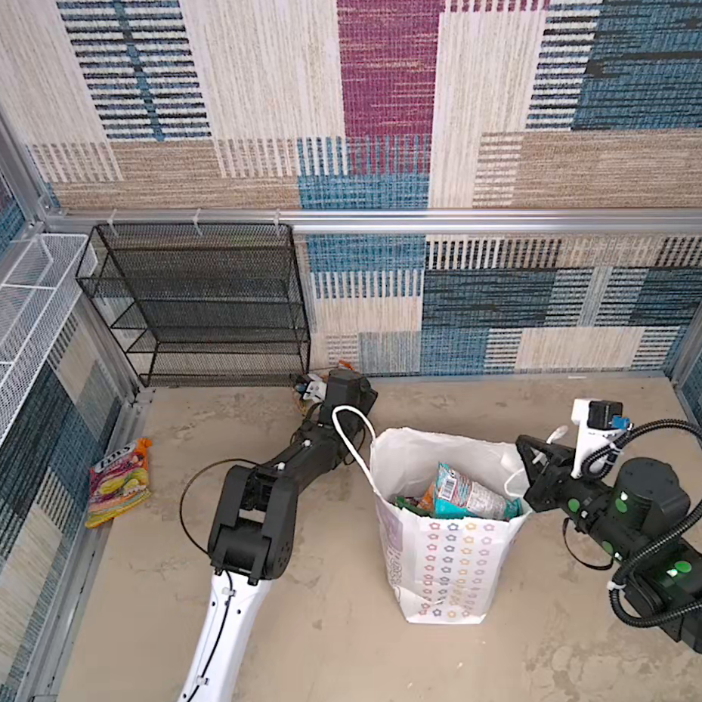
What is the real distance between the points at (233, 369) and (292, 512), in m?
0.63
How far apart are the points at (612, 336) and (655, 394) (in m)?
0.16
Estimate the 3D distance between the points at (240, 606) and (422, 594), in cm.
28.4
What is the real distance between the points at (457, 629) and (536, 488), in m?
0.31
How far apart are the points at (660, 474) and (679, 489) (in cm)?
2.4
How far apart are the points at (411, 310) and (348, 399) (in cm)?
32.3
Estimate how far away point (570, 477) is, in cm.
67.4
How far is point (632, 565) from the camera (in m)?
0.57
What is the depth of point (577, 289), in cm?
113.4
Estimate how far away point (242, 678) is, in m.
0.85
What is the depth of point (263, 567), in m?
0.69
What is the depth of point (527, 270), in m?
1.10
